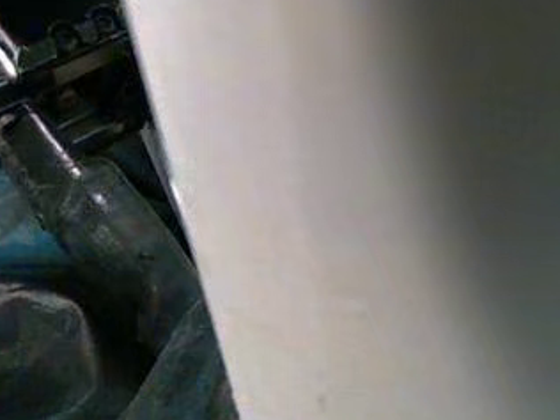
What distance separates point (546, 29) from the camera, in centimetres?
Approx. 5.0 cm
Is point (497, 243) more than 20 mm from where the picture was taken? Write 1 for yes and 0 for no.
1
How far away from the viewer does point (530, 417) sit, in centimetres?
Approx. 6.8 cm
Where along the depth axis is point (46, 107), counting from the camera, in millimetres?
Approx. 138 mm
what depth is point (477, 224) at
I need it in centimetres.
Approx. 6.0 cm
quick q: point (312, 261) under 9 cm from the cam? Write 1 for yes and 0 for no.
1
